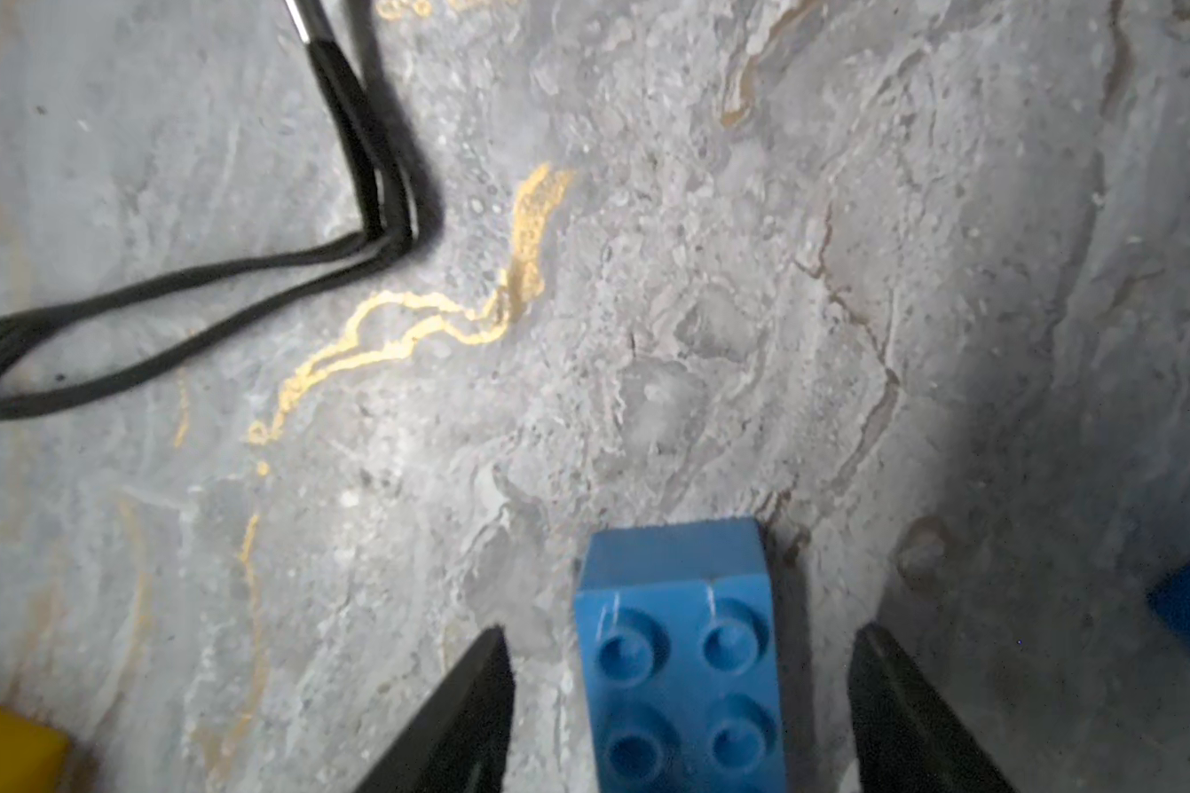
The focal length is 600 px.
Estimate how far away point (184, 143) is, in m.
0.10
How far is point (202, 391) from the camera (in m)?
0.11
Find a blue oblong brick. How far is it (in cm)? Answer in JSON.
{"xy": [681, 728], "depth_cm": 9.8}
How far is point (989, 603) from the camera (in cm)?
11.6
